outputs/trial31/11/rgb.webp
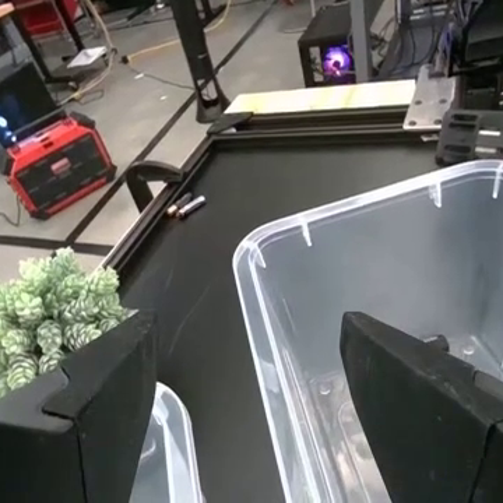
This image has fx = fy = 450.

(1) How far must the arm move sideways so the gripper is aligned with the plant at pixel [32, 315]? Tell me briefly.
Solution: Best guess: 14 centimetres left.
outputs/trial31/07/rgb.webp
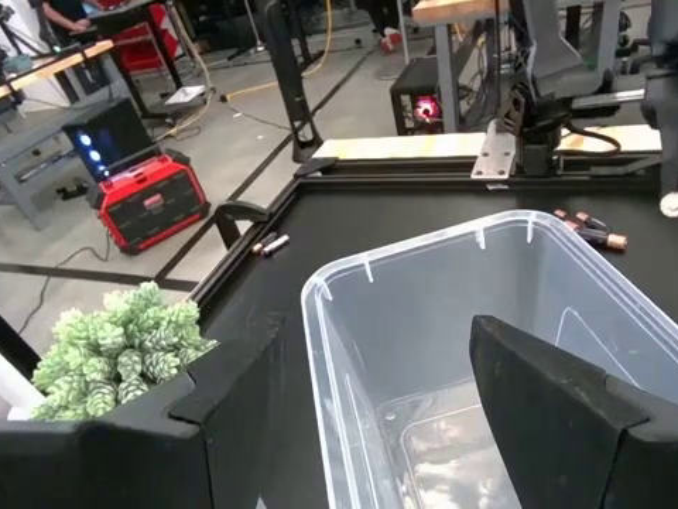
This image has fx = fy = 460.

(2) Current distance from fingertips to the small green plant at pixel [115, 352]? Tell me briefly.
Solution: About 32 centimetres straight-line.
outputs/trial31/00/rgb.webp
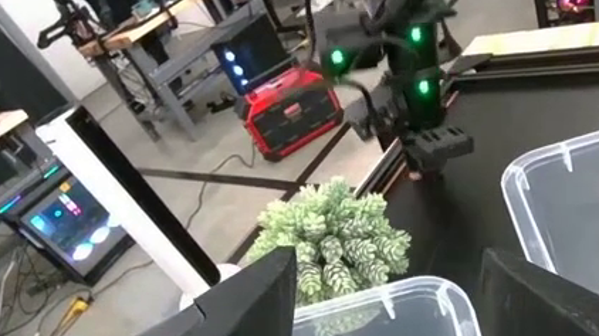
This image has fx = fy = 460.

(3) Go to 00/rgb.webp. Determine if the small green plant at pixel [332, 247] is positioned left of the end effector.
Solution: Yes.
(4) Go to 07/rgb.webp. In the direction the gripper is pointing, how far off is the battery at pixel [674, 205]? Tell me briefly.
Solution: 22 centimetres more.
